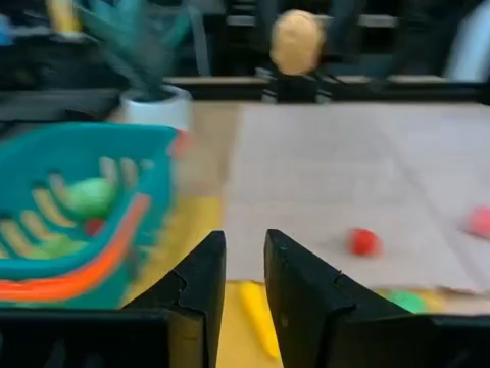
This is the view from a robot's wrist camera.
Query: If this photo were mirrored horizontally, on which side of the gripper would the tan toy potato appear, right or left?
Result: Left.
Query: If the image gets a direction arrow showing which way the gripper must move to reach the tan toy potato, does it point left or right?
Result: Right.
